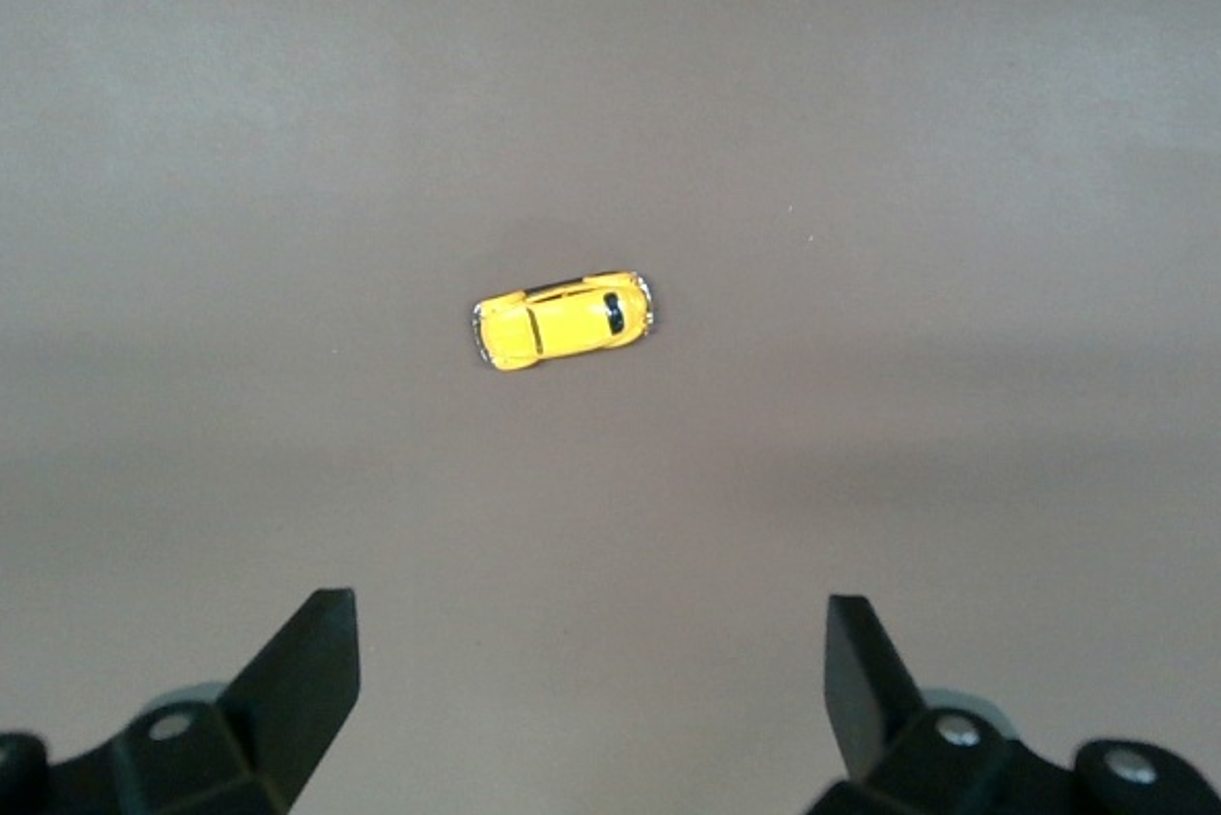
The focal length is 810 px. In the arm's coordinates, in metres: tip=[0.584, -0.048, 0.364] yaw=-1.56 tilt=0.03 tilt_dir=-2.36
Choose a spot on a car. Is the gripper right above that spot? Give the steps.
Car: at (598, 312)
Where the gripper would land: (616, 343)
Error right in the image ≈ -0.011 m
Error up in the image ≈ 0.020 m
Image right, in the arm's axes = (cos(yaw), sin(yaw)) = (cos(-1.56), sin(-1.56)) = (0.011, -1.000)
Image up, in the arm's axes = (-sin(yaw), cos(yaw)) = (1.000, 0.011)
Move = error right × image right + error up × image up = -0.011 × (0.011, -1.000) + 0.020 × (1.000, 0.011) = (0.020, 0.011) m
Target = tip + move = (0.584, -0.048) + (0.020, 0.011) = (0.604, -0.037) m
Distance to move = √(0.020² + 0.011²) = 0.023 m
Lined up (within 0.02 m)? 0.023 ≥ 0.02, so no
